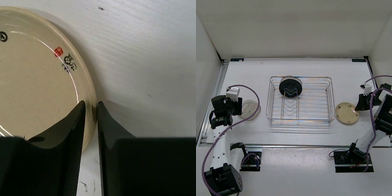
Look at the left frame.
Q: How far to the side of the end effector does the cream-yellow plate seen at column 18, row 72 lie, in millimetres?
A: It comes to 68 millimetres to the left.
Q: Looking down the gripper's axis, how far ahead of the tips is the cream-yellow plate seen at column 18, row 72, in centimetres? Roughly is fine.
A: Approximately 3 centimetres.
